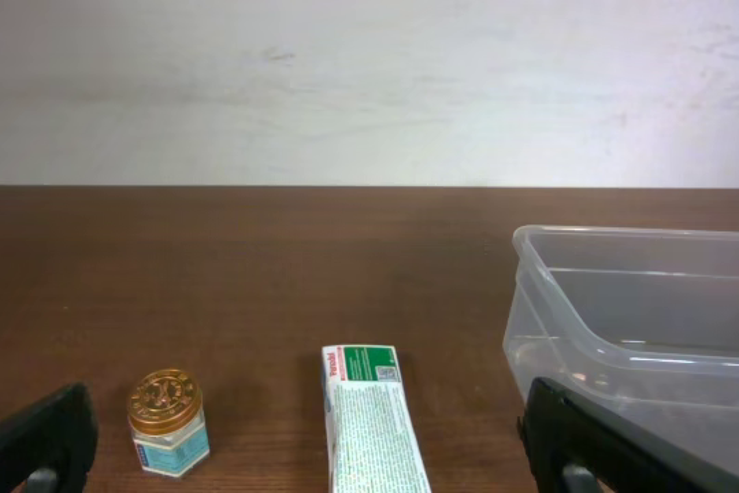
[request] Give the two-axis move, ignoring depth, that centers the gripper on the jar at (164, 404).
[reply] Left by 3.2 inches; down by 4.4 inches.
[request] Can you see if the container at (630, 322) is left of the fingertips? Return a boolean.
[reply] False
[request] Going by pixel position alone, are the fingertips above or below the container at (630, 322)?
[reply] Below.
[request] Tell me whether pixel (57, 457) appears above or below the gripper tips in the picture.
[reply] Below.
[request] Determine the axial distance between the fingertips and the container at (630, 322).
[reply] 8.3 inches.
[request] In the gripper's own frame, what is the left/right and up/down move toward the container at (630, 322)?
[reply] Right by 9.7 inches; down by 5.1 inches.
